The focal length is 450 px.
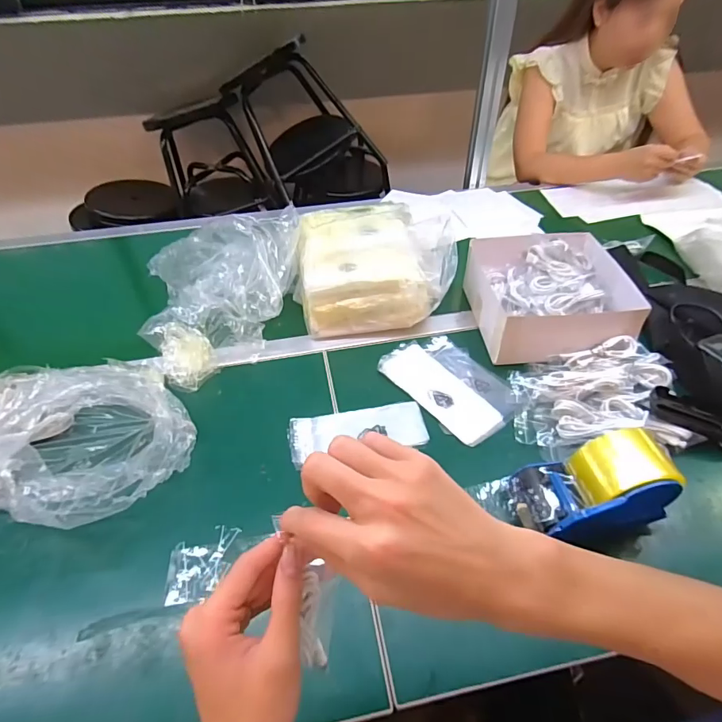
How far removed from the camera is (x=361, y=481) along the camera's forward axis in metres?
0.243

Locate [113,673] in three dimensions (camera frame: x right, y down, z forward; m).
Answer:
(-0.224, 0.283, 0.412)

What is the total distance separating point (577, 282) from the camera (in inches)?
27.14

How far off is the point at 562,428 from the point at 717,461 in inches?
7.19

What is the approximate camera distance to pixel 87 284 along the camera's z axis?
6.321 feet

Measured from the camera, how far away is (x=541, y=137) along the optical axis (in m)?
1.139

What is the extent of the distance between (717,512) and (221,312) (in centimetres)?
67.8

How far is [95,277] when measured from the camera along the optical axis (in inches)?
76.06

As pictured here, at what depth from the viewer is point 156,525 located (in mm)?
523

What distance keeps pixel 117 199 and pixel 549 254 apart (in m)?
1.549

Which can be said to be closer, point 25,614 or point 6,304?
point 25,614

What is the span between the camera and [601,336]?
2.101ft

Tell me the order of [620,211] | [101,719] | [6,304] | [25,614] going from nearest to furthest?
[101,719]
[25,614]
[620,211]
[6,304]

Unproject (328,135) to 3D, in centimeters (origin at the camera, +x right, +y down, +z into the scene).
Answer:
(-12.8, -87.7, 174.6)

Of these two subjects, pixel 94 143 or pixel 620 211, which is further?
pixel 94 143

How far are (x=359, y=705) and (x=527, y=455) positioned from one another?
0.315 meters

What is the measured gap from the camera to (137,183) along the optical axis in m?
1.671

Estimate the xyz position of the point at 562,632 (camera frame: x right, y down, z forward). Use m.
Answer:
(0.112, 0.151, 0.252)

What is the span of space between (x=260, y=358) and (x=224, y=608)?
457 mm

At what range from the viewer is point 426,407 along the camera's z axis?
2.004 feet

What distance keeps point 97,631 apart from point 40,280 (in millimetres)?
1853

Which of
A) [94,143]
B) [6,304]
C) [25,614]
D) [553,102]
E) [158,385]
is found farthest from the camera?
[6,304]

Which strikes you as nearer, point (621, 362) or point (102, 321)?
point (621, 362)
